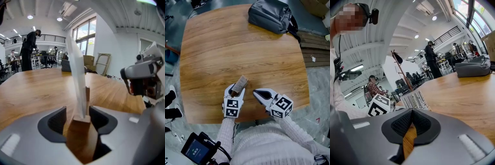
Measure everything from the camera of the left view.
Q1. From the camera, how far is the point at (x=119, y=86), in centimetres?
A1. 35.5 cm

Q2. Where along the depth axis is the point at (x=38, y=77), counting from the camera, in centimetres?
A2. 27.1 cm

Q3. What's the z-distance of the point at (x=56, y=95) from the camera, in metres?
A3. 0.165 m

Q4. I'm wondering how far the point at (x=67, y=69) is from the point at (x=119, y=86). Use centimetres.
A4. 52.9 cm

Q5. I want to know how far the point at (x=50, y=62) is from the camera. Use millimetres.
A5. 1879 mm

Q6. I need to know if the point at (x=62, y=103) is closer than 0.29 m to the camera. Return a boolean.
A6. true

